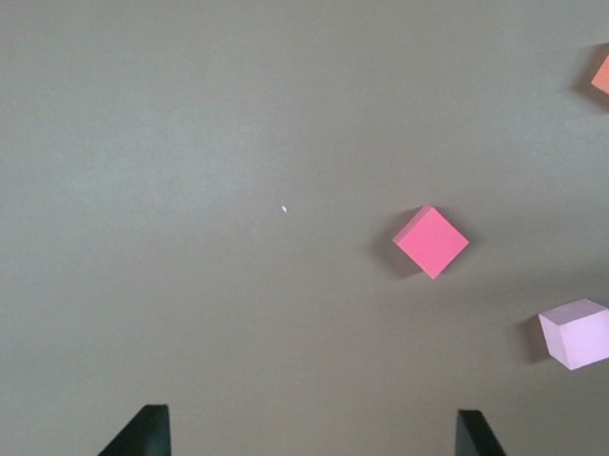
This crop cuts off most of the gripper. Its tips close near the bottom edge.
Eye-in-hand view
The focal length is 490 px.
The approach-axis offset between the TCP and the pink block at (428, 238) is 40.0 centimetres.
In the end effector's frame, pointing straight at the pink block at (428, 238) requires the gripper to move up.
